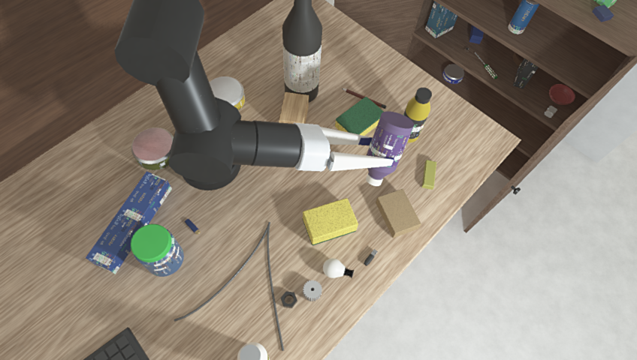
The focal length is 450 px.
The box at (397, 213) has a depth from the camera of 861 millimeters.
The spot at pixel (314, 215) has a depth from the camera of 840 millimeters.
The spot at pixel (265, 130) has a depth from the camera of 709 millimeters.
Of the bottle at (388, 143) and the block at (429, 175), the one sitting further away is the block.
